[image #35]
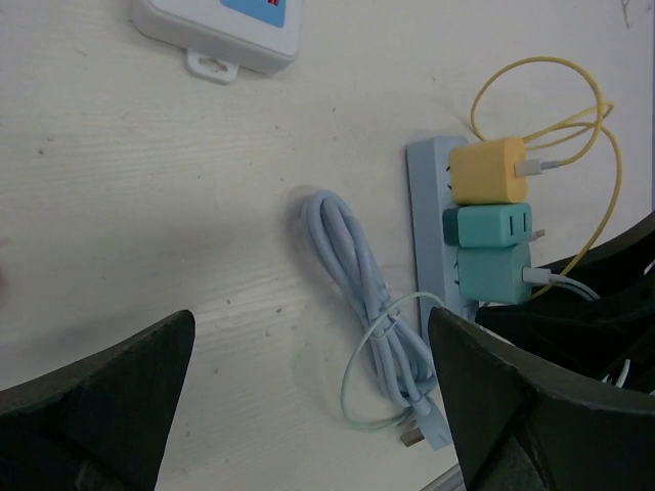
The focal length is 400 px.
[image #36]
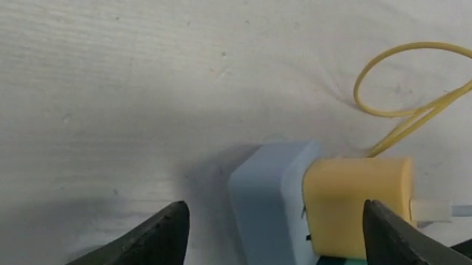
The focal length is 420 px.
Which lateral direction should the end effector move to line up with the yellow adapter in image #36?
right
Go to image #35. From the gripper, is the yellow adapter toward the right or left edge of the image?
right
